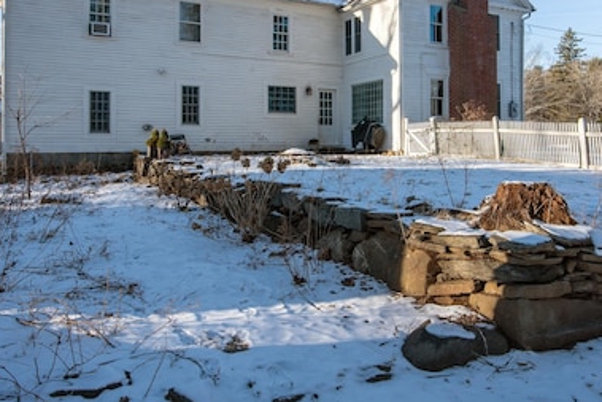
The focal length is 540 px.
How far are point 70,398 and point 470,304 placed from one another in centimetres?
290

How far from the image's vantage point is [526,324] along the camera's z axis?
3957 millimetres

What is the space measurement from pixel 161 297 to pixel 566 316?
330 cm

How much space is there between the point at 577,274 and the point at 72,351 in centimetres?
367

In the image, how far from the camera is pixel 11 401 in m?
3.24

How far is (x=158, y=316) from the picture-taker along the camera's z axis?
4449 mm

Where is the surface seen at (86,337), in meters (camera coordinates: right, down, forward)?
(-1.50, 0.95, 3.98)

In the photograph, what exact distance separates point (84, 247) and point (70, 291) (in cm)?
162

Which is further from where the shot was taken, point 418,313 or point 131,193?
point 131,193

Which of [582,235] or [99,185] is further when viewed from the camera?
[99,185]

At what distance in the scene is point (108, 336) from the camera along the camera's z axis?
3990 mm

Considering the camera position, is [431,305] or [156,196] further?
[156,196]

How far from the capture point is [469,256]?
14.2 feet

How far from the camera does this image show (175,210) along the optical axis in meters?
8.68

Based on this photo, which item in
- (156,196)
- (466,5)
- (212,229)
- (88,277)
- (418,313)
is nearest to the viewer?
(418,313)

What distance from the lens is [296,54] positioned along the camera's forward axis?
1923 centimetres

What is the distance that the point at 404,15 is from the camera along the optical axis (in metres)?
17.4

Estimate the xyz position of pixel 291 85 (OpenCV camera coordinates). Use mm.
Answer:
(-333, -4219, 19286)

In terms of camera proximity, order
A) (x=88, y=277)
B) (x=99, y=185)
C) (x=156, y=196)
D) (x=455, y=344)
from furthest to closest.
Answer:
(x=99, y=185), (x=156, y=196), (x=88, y=277), (x=455, y=344)

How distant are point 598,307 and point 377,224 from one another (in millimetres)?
2062

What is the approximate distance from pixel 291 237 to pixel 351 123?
45.5 feet

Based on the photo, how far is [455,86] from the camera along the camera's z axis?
1846 centimetres

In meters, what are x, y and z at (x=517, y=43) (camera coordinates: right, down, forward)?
(8.59, -6.24, 20.61)
